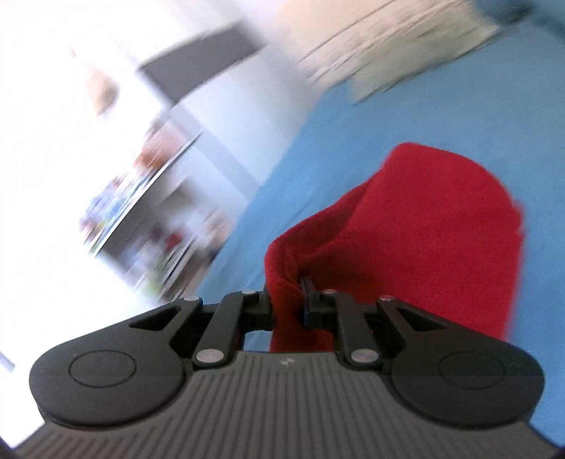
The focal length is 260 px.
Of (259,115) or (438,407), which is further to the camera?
(259,115)

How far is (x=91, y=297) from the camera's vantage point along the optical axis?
0.945m

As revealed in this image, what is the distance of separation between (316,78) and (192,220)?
40.75 inches

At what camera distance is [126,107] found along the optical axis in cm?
88.0

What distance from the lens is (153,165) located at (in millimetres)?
972

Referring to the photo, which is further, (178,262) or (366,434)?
(178,262)

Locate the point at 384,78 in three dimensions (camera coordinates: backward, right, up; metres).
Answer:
(-0.828, 0.364, 0.569)

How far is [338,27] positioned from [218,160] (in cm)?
91.4

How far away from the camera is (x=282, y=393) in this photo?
48 millimetres

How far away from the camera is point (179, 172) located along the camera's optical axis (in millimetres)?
1000

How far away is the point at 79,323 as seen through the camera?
2.912 feet

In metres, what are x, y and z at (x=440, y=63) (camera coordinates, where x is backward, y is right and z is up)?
(-0.643, 0.517, 0.559)

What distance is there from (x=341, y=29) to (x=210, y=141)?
2.860ft

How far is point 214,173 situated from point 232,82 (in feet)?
1.765

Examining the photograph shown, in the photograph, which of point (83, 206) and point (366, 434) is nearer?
point (366, 434)

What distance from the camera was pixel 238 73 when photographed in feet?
3.983

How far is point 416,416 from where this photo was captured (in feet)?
0.122

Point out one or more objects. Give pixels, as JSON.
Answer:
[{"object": "blue sheet", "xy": [388, 117]}, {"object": "red garment", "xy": [423, 240]}]
